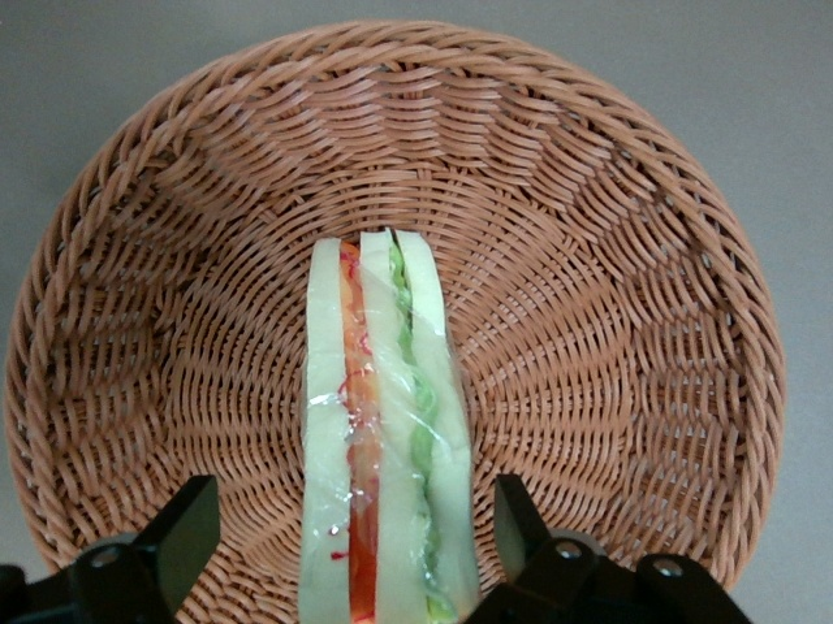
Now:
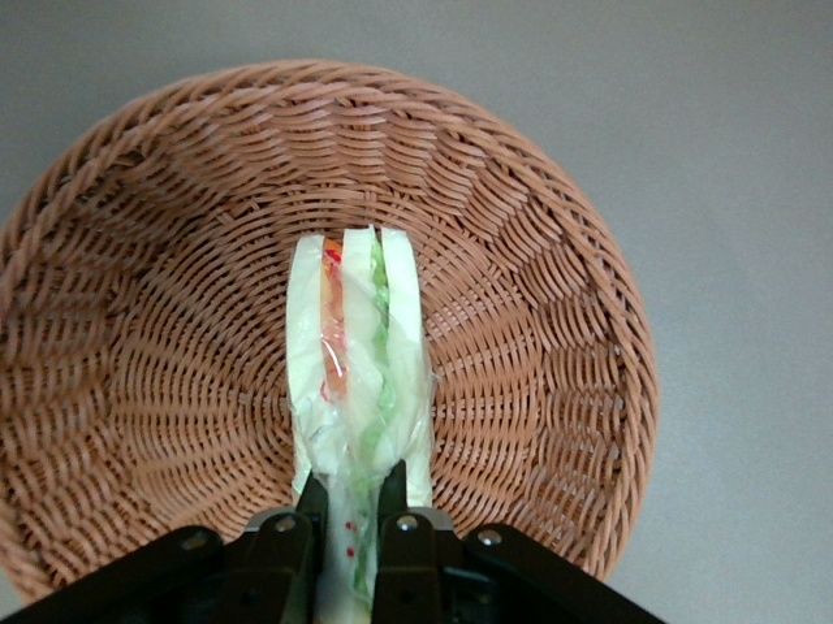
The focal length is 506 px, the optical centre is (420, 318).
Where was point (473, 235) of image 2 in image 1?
[542, 206]
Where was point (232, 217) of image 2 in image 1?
[275, 214]
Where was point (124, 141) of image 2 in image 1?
[154, 140]
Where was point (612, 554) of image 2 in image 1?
[743, 552]
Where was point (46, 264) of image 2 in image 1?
[85, 285]
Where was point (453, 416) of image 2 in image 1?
[539, 410]
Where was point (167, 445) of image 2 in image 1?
[230, 467]
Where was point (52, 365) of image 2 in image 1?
[104, 393]
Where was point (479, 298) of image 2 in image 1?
[556, 276]
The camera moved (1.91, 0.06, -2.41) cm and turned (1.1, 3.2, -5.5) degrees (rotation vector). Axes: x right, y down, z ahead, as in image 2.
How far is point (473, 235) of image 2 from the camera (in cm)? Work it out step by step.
Match in image 1: (542, 206)
Lens distortion: small
With the camera's turn undone = (542, 206) rotated by (-1.1, -3.2, 5.5) degrees = (522, 228)
Parallax in x = 522 - 473 = 49 px
Pixels from centre = 522 - 420 = 102 px
Depth = (focal length · move right - pixels from centre · move ahead) / parallax = (506 · 1.91 - 102 · (-2.41)) / 49 = (966.46 - (-245.82)) / 49 = 1212.28 / 49 = 24.7 cm
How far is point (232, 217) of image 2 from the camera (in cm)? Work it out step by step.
Match in image 1: (275, 214)
Lens distortion: small
With the camera's turn undone = (275, 214) rotated by (-1.1, -3.2, 5.5) degrees = (255, 207)
Parallax in x = 255 - 232 = 23 px
Pixels from centre = 255 - 420 = -165 px
Depth = (focal length · move right - pixels from centre · move ahead) / parallax = (506 · 1.91 - (-165) · (-2.41)) / 23 = (966.46 - 397.65) / 23 = 568.81 / 23 = 24.7 cm
